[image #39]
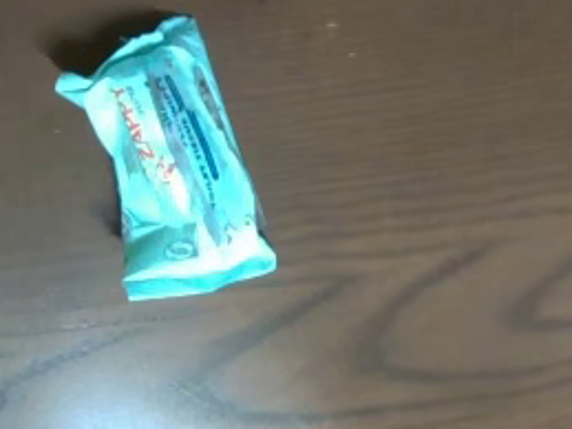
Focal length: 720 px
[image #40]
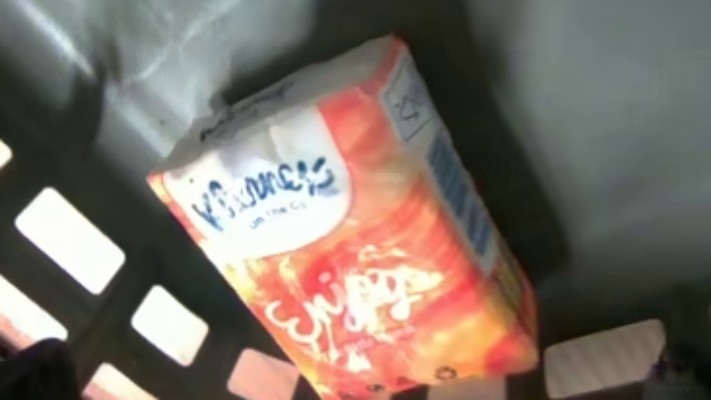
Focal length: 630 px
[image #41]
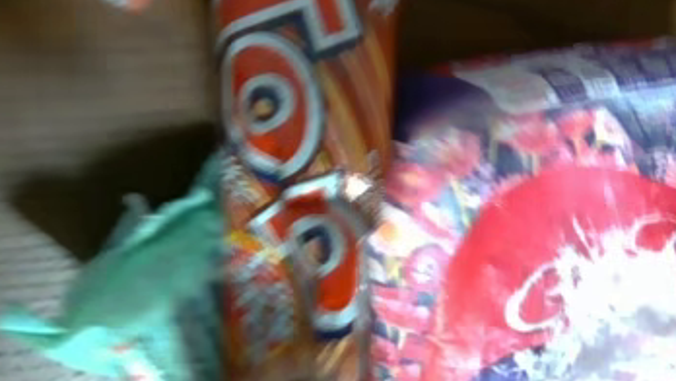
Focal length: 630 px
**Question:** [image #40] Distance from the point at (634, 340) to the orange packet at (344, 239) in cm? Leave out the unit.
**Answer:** 6.5

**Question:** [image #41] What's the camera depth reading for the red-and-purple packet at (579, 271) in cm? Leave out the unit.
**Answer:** 15.3

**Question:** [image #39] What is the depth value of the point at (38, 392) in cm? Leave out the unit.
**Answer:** 33.0

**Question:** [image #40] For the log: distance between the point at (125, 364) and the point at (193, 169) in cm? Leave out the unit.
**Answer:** 5.8

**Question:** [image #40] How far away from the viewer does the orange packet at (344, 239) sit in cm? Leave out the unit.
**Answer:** 12.0

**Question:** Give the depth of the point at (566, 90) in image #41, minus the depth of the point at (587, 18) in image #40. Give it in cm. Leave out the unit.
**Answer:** 3.7

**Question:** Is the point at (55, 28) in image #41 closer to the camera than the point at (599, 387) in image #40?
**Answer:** No.

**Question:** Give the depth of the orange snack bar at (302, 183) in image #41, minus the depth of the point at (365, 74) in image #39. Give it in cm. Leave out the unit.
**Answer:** -24.9

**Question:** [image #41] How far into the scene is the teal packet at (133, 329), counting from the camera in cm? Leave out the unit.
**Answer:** 13.8

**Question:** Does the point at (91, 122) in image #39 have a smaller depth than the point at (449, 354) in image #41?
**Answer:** No.

